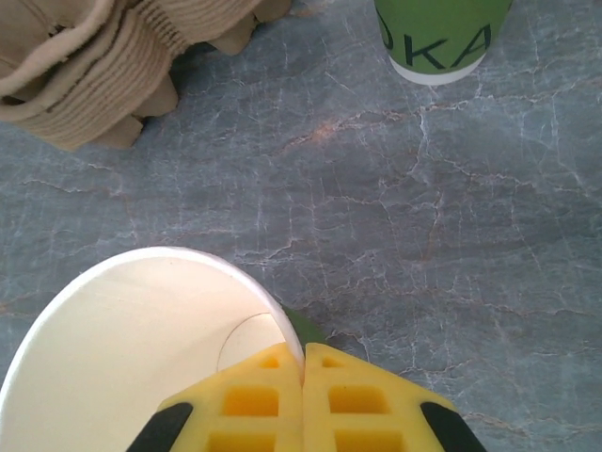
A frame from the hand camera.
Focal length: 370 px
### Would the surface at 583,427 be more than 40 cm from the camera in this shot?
no

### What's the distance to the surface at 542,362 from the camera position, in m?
0.176 m

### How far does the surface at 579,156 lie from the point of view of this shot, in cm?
19.4 cm

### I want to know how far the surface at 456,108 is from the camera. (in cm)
21.8 cm

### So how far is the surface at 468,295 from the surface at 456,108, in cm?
10.9 cm

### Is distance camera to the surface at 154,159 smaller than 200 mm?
no

